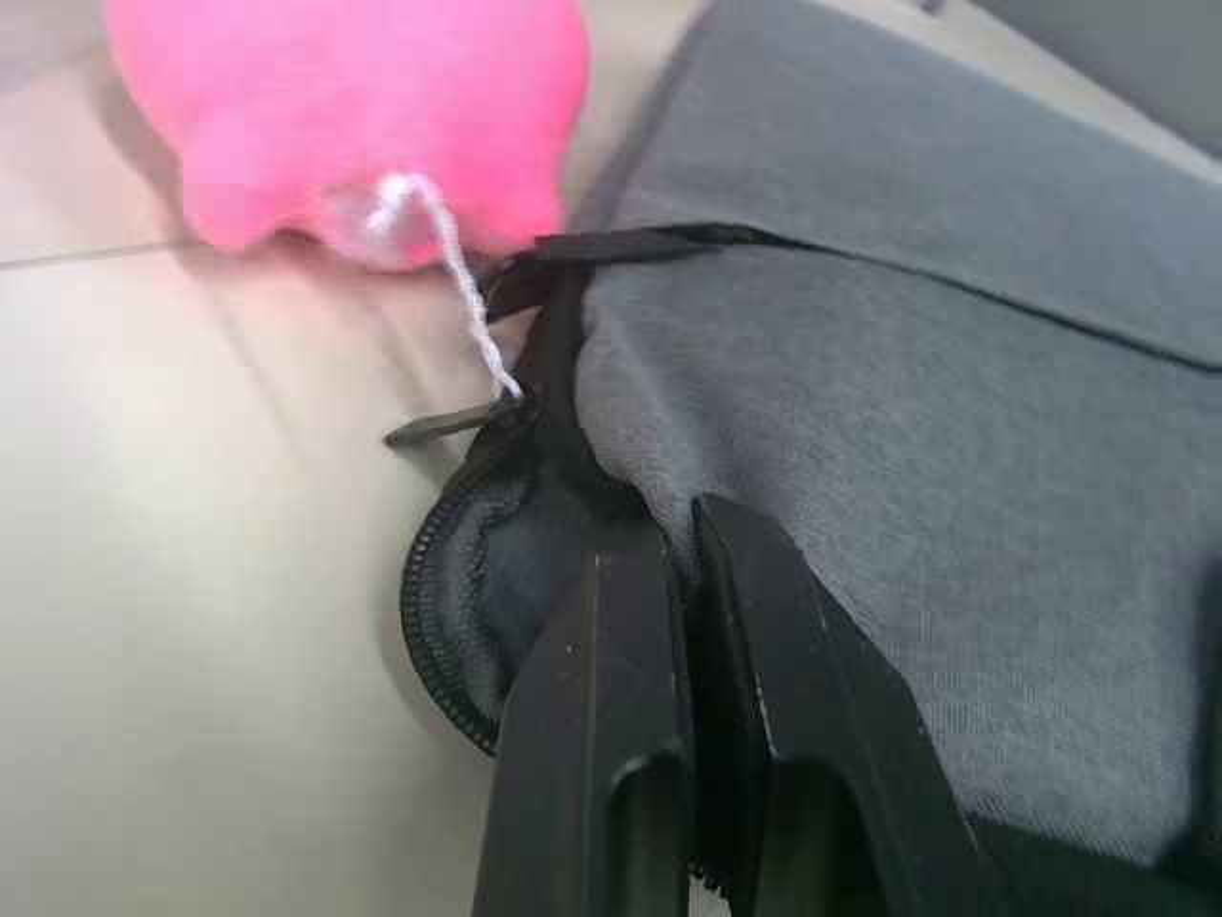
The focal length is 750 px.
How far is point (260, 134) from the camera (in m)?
0.14
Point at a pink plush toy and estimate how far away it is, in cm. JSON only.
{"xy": [375, 125], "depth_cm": 13.9}
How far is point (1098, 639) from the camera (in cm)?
10.2
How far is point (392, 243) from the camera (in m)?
0.15
